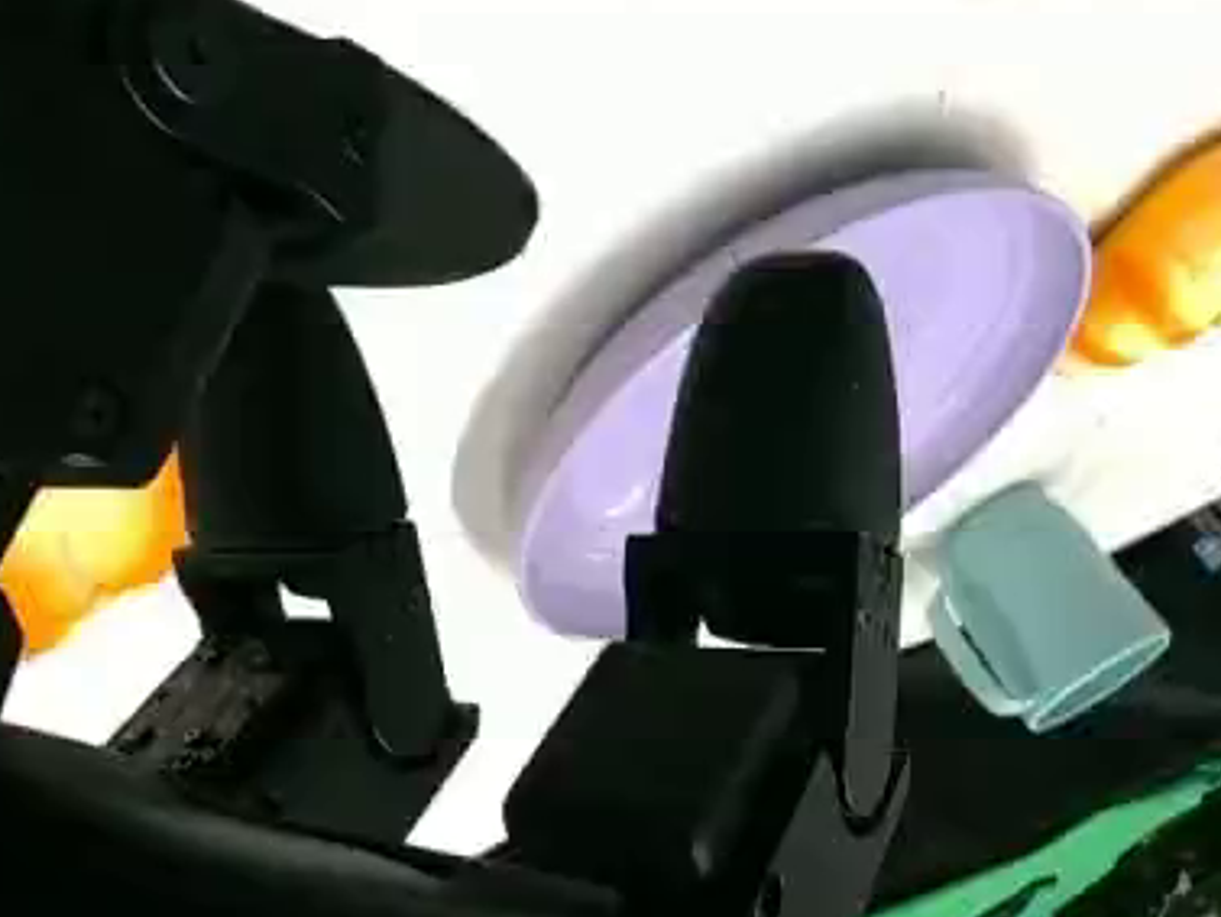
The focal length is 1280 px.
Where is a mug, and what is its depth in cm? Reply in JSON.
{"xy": [1041, 626], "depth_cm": 56.0}
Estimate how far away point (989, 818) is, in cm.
103.2
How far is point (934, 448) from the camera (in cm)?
44.8
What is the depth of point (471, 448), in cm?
33.1
